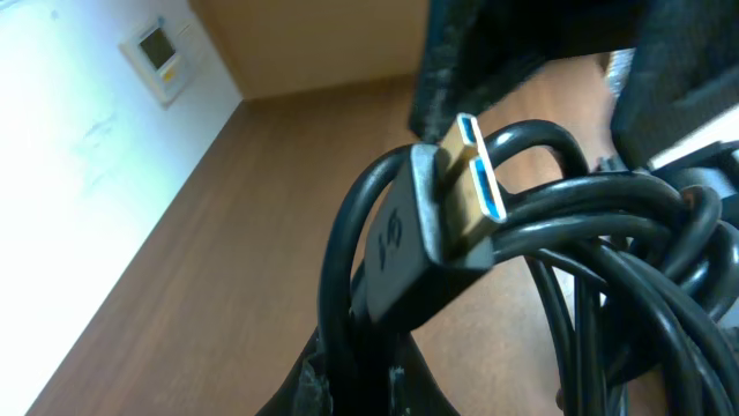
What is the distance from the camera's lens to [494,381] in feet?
1.232

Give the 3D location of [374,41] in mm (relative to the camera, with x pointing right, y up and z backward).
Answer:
(10, 363, -810)

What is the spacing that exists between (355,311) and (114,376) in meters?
0.563

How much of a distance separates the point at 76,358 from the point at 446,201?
2.184ft

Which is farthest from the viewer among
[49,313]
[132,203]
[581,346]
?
[132,203]

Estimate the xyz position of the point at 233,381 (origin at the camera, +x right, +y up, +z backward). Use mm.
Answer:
(-163, -207, -446)

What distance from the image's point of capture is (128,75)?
2.168 feet

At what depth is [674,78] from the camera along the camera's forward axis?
0.257 ft

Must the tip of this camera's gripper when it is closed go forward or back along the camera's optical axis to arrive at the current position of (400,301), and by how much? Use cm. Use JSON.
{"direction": "back", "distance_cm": 2.2}

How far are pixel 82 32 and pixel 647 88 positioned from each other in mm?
766

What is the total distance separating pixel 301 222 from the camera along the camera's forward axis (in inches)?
23.82

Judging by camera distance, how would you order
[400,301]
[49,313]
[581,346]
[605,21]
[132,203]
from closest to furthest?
1. [400,301]
2. [581,346]
3. [605,21]
4. [49,313]
5. [132,203]

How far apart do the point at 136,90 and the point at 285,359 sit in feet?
1.830

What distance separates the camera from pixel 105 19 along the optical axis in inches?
24.63

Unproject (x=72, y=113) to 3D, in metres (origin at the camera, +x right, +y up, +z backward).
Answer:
(-0.454, 0.144, -0.565)

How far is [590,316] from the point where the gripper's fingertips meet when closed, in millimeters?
63

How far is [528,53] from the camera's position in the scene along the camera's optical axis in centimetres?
16.0

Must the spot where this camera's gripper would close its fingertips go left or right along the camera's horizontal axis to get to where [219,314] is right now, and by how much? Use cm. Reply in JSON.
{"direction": "left", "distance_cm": 20.8}

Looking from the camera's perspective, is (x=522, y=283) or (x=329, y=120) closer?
(x=522, y=283)

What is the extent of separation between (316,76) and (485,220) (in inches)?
35.69

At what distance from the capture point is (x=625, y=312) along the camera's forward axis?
0.322ft

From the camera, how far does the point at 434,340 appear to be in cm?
42.1

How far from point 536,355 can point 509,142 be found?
1.195 feet

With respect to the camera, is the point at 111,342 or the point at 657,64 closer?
the point at 657,64

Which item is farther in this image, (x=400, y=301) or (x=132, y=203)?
(x=132, y=203)

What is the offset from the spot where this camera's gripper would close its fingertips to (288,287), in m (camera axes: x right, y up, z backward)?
(-0.114, -0.076, -0.428)

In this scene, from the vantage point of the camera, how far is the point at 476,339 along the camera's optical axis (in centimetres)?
41.0
